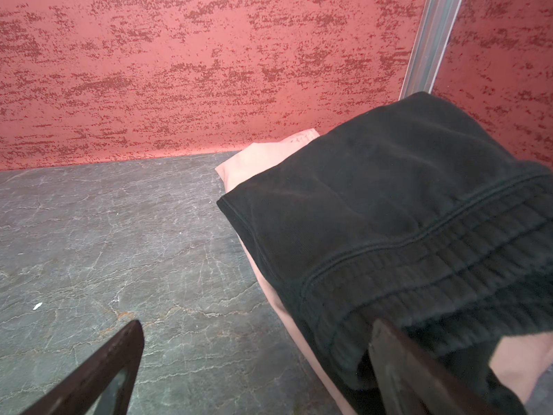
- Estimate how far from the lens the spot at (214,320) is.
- 20.3 cm
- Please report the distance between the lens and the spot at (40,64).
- 34.0 cm
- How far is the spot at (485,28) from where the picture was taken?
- 31.6 cm
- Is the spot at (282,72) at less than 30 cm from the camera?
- no
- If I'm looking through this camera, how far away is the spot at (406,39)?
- 39.6 cm
